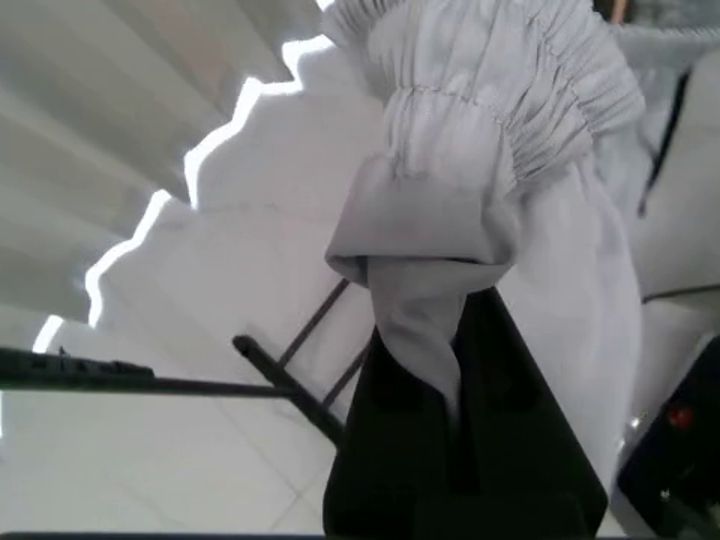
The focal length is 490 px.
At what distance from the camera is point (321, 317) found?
1132mm

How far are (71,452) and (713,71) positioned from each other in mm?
1737

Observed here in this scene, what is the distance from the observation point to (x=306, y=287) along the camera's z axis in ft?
3.835

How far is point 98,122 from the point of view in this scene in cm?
110.8

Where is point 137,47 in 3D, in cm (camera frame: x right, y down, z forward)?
(-47.5, -47.8, 107.2)

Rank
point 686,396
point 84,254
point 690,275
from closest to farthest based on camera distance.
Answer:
point 686,396, point 690,275, point 84,254

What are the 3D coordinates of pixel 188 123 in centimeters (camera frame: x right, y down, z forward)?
(-44.0, -37.8, 128.8)

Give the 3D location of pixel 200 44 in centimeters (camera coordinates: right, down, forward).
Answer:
(-37.4, -53.2, 117.1)

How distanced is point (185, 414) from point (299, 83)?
90.2 centimetres

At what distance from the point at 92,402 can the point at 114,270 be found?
0.345m

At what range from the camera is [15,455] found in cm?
128.5

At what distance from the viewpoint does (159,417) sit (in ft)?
3.904

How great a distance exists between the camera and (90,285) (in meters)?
1.336

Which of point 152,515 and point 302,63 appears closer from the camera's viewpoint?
point 152,515

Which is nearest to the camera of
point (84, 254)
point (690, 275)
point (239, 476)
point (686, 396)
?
point (686, 396)

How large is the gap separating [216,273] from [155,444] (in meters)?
0.428

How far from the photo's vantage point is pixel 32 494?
4.064ft

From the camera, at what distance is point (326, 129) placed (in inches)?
50.45

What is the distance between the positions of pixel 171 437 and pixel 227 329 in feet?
0.912

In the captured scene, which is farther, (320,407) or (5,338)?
(5,338)

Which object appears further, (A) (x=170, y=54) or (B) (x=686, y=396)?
(A) (x=170, y=54)

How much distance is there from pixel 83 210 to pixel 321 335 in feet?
2.139

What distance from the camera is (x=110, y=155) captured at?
116.6 cm
